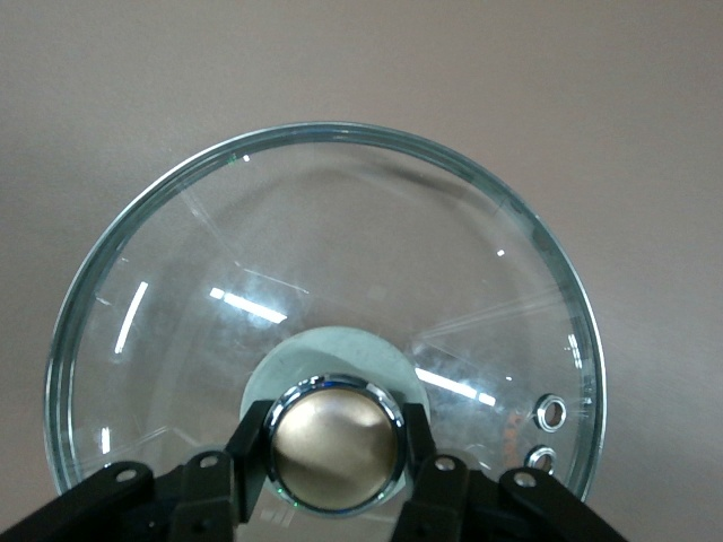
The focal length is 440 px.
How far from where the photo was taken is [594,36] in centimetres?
23.3

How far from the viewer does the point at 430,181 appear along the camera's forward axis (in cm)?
21.5

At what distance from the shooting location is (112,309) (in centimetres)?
20.7

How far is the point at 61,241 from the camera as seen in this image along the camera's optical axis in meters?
0.227

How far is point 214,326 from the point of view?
0.212 metres

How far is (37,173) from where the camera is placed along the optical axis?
0.228 meters

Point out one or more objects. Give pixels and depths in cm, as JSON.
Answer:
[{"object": "lid", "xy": [338, 247], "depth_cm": 21.5}]

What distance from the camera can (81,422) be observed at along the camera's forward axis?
204 mm

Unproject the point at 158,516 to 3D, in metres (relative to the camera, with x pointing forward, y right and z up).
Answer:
(0.104, -0.049, -0.058)

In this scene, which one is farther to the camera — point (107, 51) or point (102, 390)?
point (107, 51)

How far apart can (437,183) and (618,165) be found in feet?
0.335

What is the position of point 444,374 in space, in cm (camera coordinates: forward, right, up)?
(21.2, 3.9, -4.8)

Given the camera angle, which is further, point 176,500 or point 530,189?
point 530,189

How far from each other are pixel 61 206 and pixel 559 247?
250 mm

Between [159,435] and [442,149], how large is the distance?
190 millimetres

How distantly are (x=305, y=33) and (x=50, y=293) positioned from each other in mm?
192

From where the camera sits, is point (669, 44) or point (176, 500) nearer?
point (176, 500)

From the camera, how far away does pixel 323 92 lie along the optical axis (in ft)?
0.755
